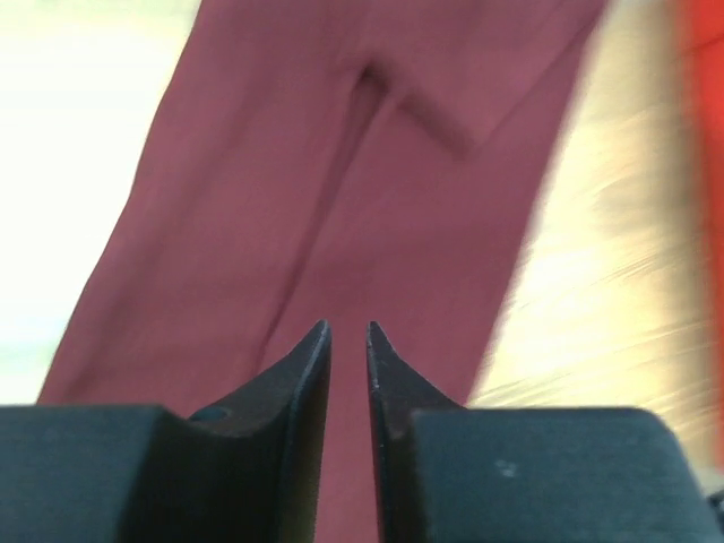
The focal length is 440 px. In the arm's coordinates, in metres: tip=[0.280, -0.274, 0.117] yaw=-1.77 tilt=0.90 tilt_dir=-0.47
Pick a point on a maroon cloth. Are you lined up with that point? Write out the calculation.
Maroon cloth: pixel (345, 157)
Spot straight below the gripper: (294, 306)
Error right in the image ~ 0.031 m
Error up in the image ~ 0.086 m
Image right, in the arm's axes = (cos(yaw), sin(yaw)) = (cos(-1.77), sin(-1.77)) = (-0.198, -0.980)
Image up, in the arm's axes = (-sin(yaw), cos(yaw)) = (0.980, -0.198)
Move = error right * image right + error up * image up = 0.031 * (-0.198, -0.980) + 0.086 * (0.980, -0.198) = (0.078, -0.047) m
Goal = tip + move = (0.280, -0.274) + (0.078, -0.047) = (0.358, -0.321) m
Length of the move = sqrt(0.078**2 + (-0.047)**2) = 0.091 m
Lined up (within 0.02 m)? 0.091 >= 0.02, so no
